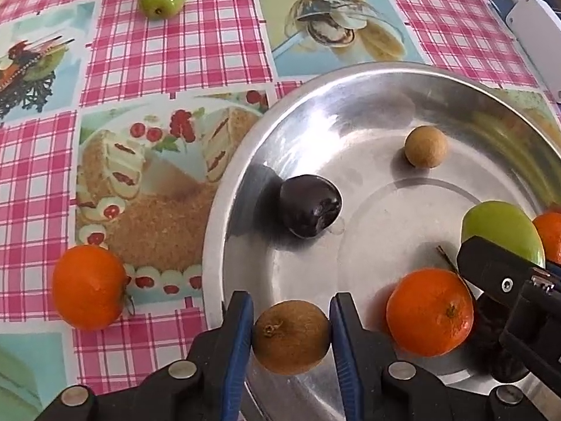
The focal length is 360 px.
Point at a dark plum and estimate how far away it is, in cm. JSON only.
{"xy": [308, 200], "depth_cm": 16.0}
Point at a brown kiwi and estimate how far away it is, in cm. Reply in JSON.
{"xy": [292, 332], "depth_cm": 10.5}
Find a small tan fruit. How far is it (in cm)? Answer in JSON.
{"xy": [425, 145], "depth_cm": 18.3}
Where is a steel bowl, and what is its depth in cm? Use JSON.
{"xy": [344, 126], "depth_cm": 19.2}
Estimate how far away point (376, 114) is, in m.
0.20
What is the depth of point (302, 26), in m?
0.24
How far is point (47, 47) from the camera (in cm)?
20.8
